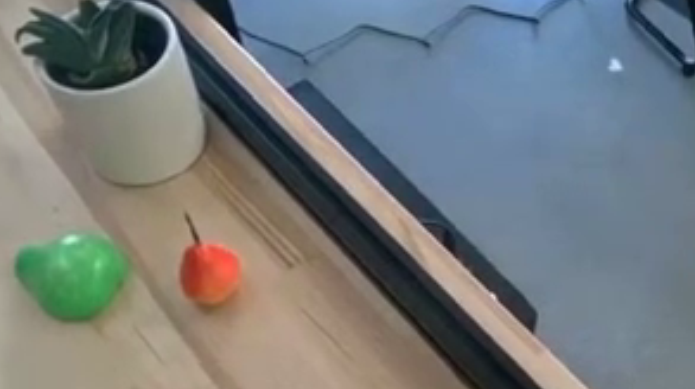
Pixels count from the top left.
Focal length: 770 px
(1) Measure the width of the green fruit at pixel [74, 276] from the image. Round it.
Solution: 5 centimeters
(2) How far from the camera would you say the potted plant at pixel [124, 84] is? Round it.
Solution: 39 centimeters
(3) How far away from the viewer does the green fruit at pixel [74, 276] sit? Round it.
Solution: 40 centimeters
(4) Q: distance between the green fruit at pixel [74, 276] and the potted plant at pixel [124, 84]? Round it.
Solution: 10 centimeters
